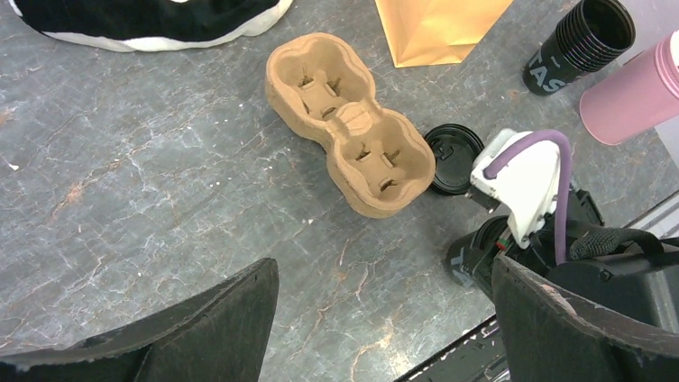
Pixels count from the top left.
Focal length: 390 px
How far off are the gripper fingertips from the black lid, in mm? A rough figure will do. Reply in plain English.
I estimate 393 mm.
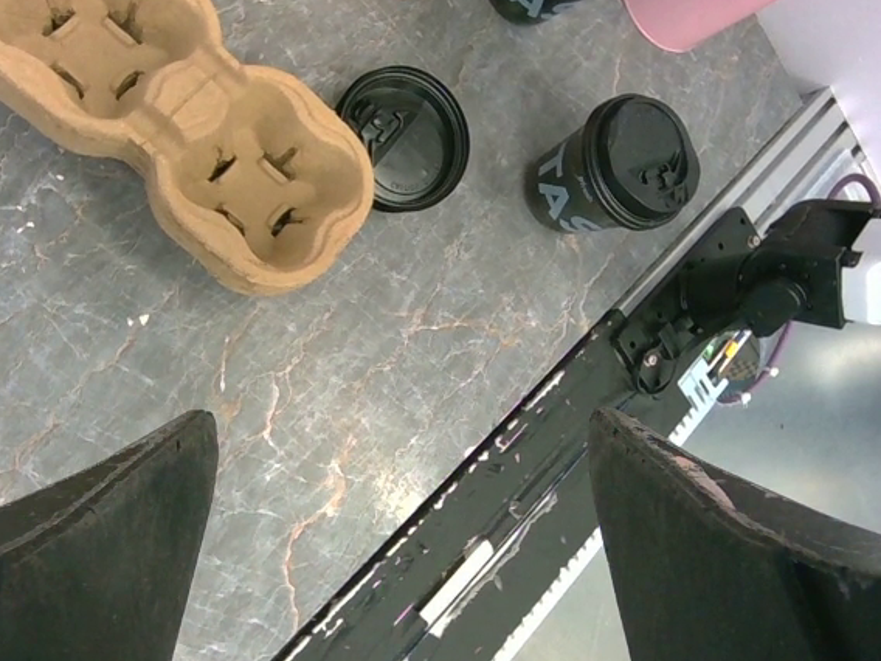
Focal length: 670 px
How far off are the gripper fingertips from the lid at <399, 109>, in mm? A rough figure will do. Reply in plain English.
I estimate 336 mm.
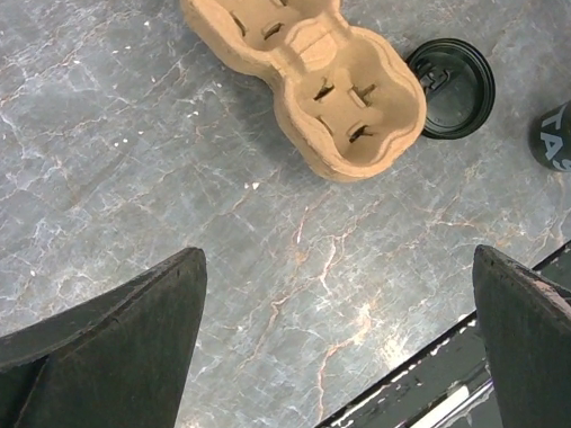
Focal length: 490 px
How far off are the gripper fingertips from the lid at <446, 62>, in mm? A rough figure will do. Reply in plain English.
I estimate 355 mm.
